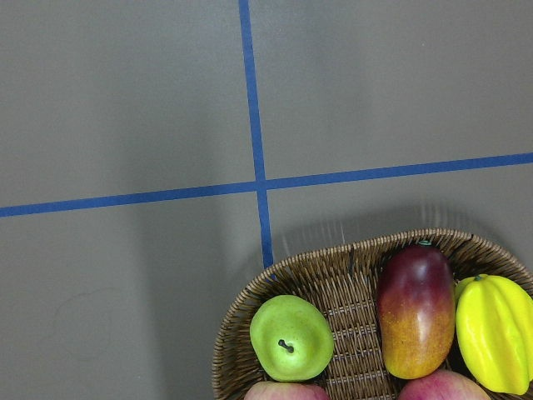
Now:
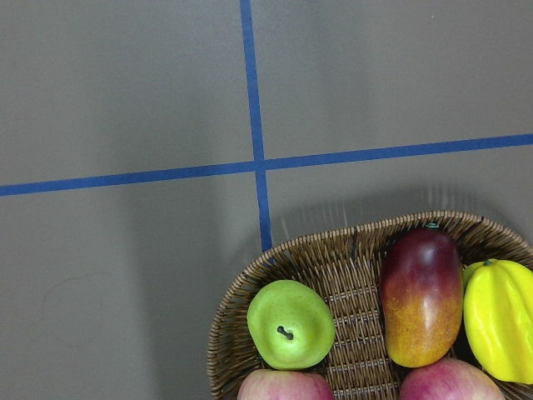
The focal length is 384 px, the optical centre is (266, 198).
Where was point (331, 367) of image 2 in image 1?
[331, 379]
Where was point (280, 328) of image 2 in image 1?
[281, 342]
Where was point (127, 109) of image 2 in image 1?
[135, 133]
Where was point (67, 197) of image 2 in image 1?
[78, 217]
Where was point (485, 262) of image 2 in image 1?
[475, 278]
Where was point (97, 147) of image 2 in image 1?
[107, 169]
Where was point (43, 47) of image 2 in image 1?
[57, 75]
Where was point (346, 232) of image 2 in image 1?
[343, 249]
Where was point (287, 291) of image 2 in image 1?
[288, 305]
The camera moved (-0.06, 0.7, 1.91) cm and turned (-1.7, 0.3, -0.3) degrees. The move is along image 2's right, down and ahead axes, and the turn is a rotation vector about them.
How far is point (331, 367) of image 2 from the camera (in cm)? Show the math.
In image 1: (331, 379)
Lens distortion: small
Without the rotation = (331, 379) rotated by (1.7, -0.3, 0.3) degrees = (327, 365)
Parallax in x = 327 - 331 = -4 px, too small to triangulate
Estimated depth ≈ 35.5 cm
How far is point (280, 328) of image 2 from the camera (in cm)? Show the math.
In image 1: (281, 342)
Lens distortion: small
Without the rotation = (281, 342) rotated by (1.7, -0.3, 0.3) degrees = (278, 329)
Parallax in x = 278 - 280 = -2 px, too small to triangulate
Estimated depth ≈ 30.0 cm
